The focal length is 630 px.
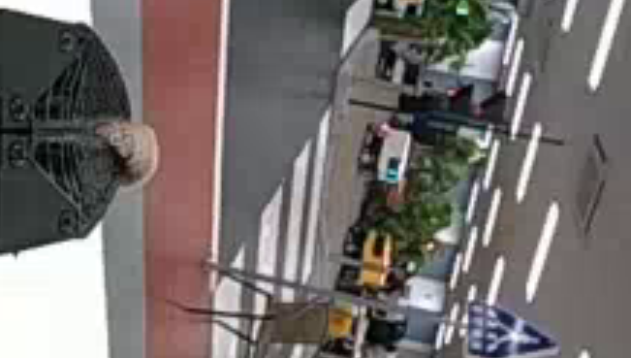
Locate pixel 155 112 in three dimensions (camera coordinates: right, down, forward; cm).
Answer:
(-68.3, -28.9, 271.3)

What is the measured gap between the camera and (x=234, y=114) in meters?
3.79

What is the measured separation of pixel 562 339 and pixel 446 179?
699.3 cm

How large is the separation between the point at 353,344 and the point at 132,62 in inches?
289.40

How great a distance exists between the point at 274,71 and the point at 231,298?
1.64 meters

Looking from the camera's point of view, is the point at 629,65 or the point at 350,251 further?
the point at 350,251

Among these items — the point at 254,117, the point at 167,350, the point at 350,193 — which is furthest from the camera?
the point at 350,193

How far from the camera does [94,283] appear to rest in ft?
2.37

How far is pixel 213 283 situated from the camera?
159.53 inches

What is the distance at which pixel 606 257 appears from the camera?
16.544 ft

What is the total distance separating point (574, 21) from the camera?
799.0 centimetres

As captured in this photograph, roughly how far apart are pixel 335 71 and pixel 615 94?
2.81m

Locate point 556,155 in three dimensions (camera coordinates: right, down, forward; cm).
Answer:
(293.7, -28.4, 754.5)

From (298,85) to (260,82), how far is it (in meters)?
1.09

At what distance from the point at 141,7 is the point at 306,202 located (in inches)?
168.69

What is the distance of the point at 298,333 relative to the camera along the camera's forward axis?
12.474 ft

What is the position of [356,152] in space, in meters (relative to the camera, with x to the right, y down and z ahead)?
(0.617, -0.403, 9.480)

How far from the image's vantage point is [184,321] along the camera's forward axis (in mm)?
3694

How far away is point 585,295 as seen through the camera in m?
5.41

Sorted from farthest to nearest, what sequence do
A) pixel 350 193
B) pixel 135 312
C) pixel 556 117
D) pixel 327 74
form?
pixel 350 193, pixel 556 117, pixel 327 74, pixel 135 312

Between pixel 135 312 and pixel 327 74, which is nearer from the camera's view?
pixel 135 312

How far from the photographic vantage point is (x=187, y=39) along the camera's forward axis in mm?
2885
